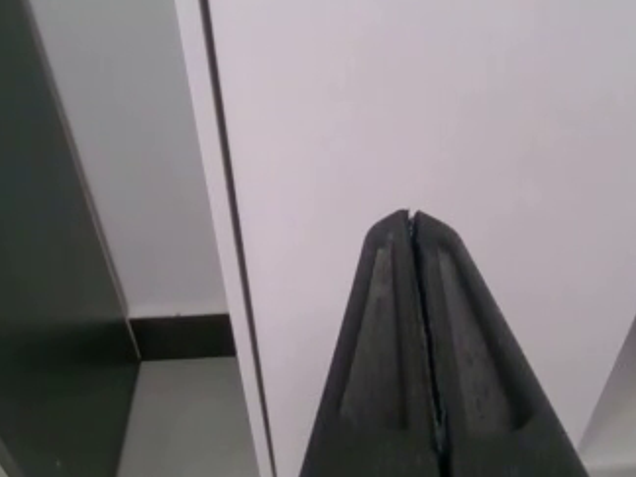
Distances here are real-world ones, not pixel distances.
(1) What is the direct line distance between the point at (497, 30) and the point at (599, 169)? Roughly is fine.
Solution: Roughly 101 millimeters.
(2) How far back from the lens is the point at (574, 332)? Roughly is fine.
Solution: About 417 millimeters from the camera.
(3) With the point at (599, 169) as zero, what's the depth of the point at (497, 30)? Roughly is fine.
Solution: Close to -51 millimeters.
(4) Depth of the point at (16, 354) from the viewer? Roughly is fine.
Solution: Somewhere near 494 millimeters.
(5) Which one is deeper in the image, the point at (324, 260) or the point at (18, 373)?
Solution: Farther: the point at (18, 373)
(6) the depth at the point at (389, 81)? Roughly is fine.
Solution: Close to 295 millimeters.
